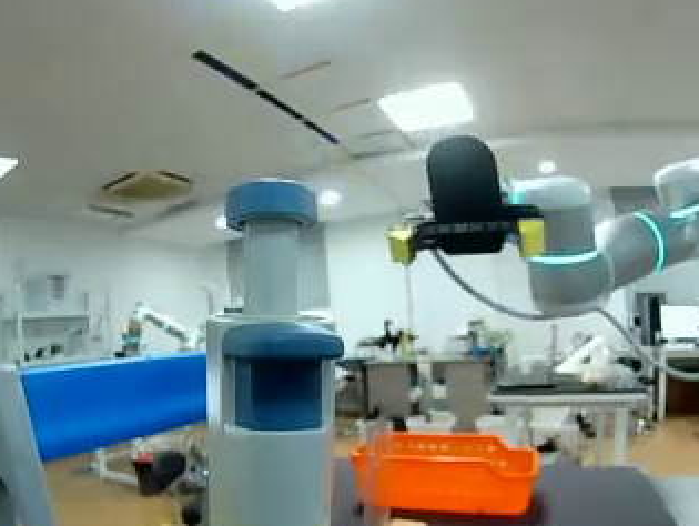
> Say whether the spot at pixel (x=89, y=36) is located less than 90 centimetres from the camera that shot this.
nope
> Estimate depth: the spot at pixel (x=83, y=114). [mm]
Roughly 2710 millimetres from the viewpoint.
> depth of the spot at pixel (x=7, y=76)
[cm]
Roughly 201.4 centimetres from the viewpoint.
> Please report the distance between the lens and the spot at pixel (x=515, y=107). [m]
Its depth is about 3.383 metres.
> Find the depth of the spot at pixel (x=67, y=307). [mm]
Looks like 4374 millimetres.
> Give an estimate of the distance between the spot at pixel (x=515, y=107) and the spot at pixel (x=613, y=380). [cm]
They're about 233.2 centimetres apart.
